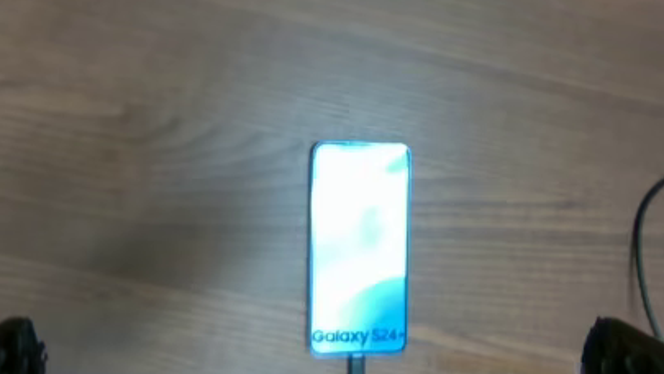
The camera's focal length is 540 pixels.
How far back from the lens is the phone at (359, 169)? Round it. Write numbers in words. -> Sixteen inches.
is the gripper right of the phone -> No.
